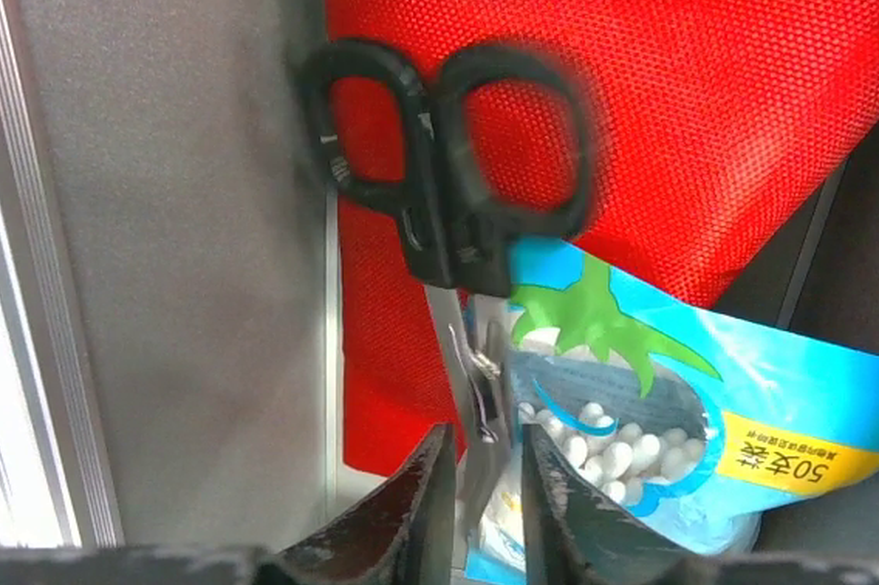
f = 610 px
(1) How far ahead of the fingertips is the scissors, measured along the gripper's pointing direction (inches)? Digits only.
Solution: 0.7
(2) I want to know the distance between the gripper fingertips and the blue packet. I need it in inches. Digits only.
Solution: 2.6
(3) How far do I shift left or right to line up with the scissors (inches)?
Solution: left by 0.2
